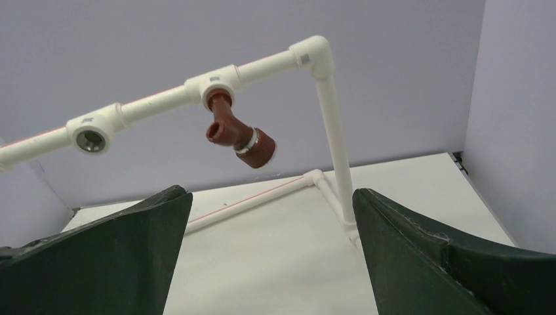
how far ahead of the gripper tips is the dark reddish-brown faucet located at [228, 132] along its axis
8.6 cm
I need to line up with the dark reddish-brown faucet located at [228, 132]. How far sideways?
left by 3.8 cm
